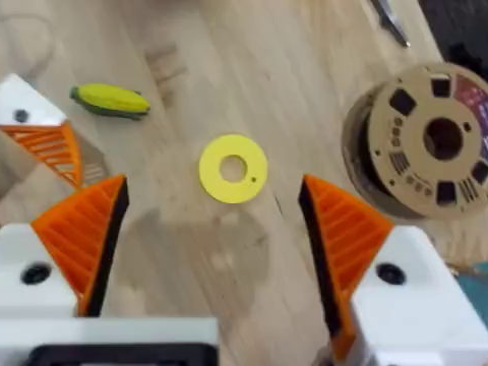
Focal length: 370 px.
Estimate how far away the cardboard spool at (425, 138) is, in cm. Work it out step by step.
Actual size ~ 18.4 cm
Endpoints: (395, 78), (462, 213)
Size in pixels = sqrt((462 - 395)**2 + (213 - 78)**2) = 151 px
Depth = focal length * actual size / size in pixels = 370 * 18.4 / 151 = 45.1 cm
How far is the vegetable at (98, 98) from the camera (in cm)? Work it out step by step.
Actual size ~ 9.5 cm
Endpoints: (70, 93), (149, 107)
Size in pixels = sqrt((149 - 70)**2 + (107 - 93)**2) = 80 px
Depth = focal length * actual size / size in pixels = 370 * 9.5 / 80 = 43.9 cm
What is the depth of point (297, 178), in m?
0.498
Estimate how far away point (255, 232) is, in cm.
48.2
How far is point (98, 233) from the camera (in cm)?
17.6
